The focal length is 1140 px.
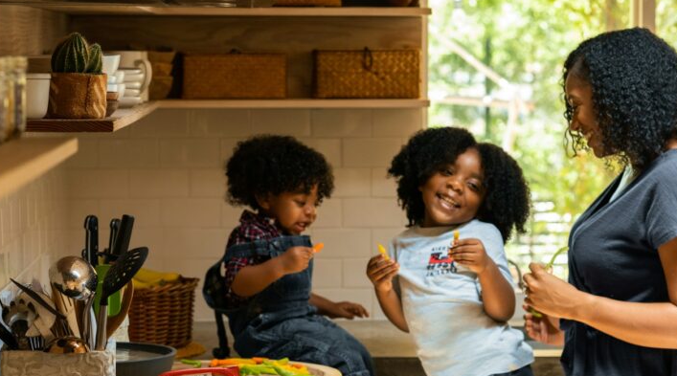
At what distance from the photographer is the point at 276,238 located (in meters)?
3.55

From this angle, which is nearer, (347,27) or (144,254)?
(144,254)

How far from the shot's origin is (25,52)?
123 inches

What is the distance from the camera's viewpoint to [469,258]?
3.32 meters

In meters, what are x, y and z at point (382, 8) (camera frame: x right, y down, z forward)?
(0.16, -0.65, 4.11)

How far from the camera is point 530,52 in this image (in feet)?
15.0

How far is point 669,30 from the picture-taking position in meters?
4.53

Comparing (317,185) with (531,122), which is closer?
(317,185)

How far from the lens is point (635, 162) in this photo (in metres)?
2.62

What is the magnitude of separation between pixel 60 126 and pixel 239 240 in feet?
4.95

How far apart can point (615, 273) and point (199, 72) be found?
2.00 m

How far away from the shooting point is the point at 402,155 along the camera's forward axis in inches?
148

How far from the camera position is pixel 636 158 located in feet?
8.55

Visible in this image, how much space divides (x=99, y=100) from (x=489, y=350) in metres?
1.63

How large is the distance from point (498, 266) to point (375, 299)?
1062 mm

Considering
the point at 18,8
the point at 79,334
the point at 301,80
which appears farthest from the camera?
the point at 301,80

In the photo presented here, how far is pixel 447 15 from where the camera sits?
4.54m

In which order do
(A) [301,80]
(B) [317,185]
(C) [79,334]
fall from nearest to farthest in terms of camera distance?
1. (C) [79,334]
2. (B) [317,185]
3. (A) [301,80]

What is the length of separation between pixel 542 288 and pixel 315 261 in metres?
1.90

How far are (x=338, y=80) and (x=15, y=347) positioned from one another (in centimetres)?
217

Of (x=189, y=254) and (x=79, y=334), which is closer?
(x=79, y=334)

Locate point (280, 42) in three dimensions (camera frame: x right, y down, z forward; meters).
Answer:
(-0.22, -0.55, 4.33)

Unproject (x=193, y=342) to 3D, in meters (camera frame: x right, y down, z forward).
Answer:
(-0.51, 0.55, 4.02)
